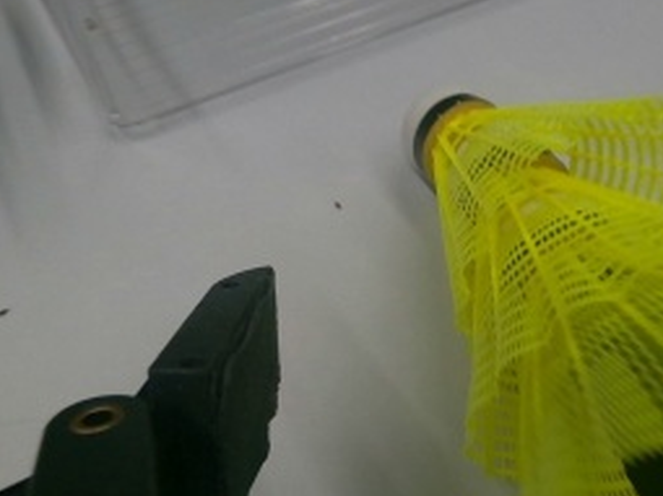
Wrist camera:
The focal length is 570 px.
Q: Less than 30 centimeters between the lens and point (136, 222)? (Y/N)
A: Y.
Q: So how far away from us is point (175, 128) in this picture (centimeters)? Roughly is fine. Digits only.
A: 20
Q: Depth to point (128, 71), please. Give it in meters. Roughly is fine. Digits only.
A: 0.22
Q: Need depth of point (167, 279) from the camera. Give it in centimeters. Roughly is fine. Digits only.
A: 16
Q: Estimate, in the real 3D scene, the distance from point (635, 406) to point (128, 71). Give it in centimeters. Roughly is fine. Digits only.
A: 20
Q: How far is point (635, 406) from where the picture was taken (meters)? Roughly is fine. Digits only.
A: 0.07
